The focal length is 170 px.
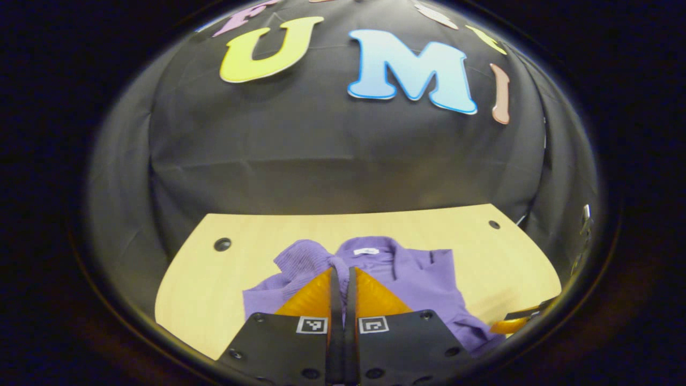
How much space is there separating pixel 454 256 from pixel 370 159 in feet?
1.230

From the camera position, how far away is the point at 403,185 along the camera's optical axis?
1.661ft

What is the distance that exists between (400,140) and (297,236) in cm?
40.7

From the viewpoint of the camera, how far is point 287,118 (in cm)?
39.8

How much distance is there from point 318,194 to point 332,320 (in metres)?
0.451

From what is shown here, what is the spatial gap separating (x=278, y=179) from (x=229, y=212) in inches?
10.07

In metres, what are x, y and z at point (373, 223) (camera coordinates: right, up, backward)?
(0.087, -0.087, -0.485)

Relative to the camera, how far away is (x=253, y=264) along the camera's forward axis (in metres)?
0.324

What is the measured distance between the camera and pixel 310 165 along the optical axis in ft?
1.516

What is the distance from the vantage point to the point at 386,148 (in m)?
0.448

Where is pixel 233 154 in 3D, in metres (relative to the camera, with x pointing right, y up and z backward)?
(-0.331, 0.147, -0.430)

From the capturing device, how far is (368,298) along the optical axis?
9.0 cm

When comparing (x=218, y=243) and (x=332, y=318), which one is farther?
(x=218, y=243)

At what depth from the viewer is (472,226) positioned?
0.453m

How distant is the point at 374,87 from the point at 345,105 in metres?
0.101

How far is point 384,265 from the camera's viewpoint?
0.330 metres

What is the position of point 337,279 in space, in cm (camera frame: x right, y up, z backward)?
(-0.4, -6.9, -11.5)

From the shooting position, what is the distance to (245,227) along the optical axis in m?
0.441

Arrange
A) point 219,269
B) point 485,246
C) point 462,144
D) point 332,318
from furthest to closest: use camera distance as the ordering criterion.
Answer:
point 462,144 > point 485,246 > point 219,269 > point 332,318

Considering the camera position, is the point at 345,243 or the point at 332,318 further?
the point at 345,243

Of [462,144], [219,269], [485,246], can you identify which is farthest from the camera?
[462,144]

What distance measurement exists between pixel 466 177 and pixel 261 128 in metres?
0.692
